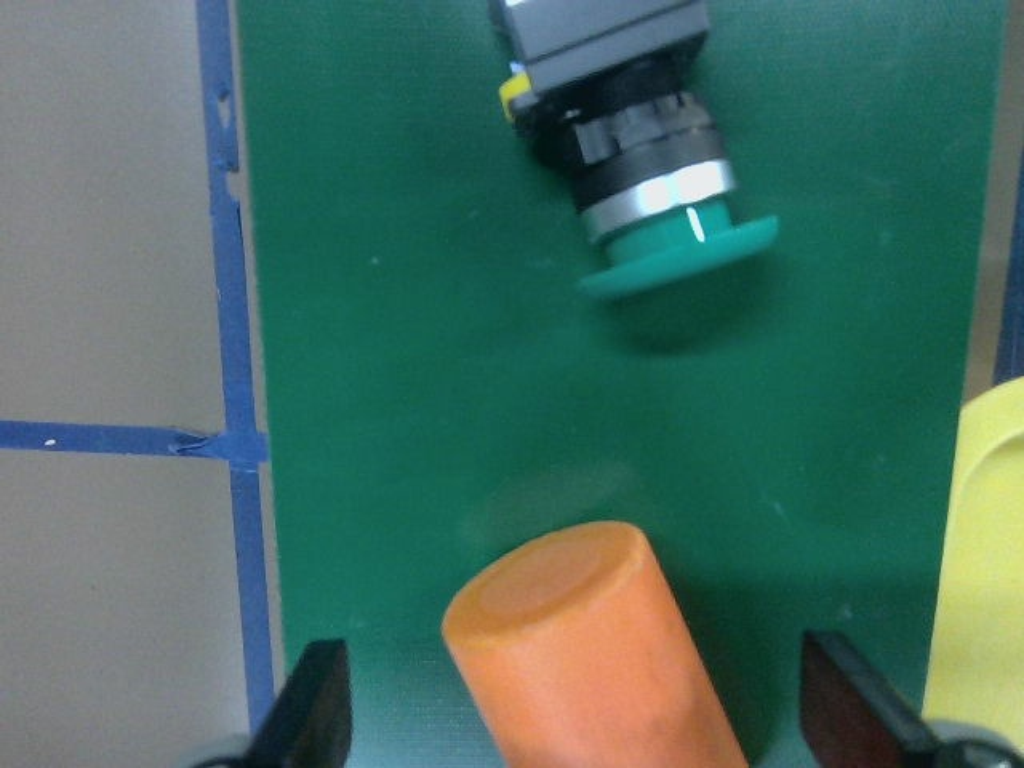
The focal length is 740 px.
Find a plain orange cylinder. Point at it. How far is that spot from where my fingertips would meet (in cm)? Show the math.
Where the fingertips would meet: at (571, 657), depth: about 16.0 cm
Plain orange cylinder: at (586, 640), depth: about 13.0 cm
Forward = object depth - fingertip depth = 13.0 - 16.0 = -3.0 cm
Right of the fingertips: about 0.1 cm
Down from the fingertips: about -1.4 cm
Total distance = sqrt(forward^2 + right^2 + down^2) = sqrt((-3.0)^2 + 0.1^2 + (-1.4)^2) = 3.3 cm
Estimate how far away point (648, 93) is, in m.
0.13
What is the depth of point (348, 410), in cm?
16.4
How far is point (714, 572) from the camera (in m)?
0.17
